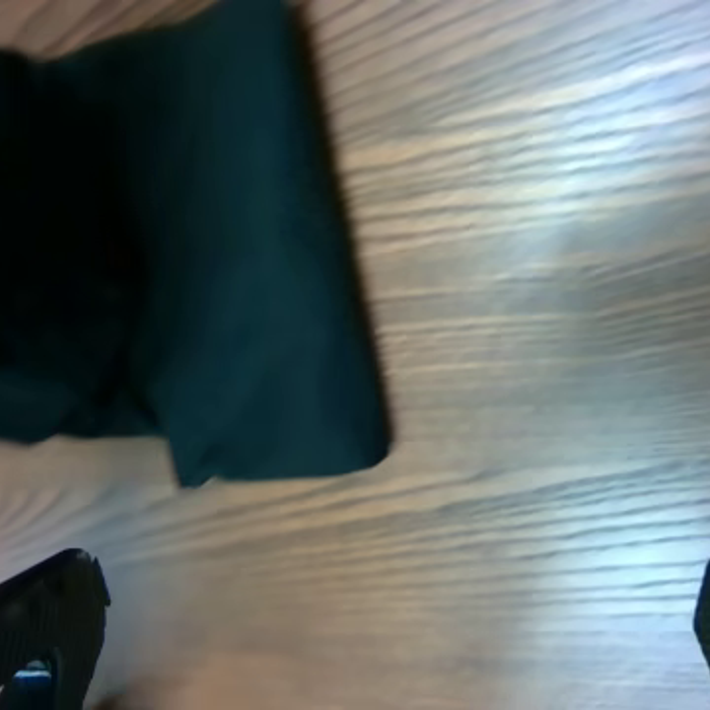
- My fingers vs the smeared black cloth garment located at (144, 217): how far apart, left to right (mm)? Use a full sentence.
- The lateral shift required before the jaws line up with the smeared black cloth garment is 135 mm left.
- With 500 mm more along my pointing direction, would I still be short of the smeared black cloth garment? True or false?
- false
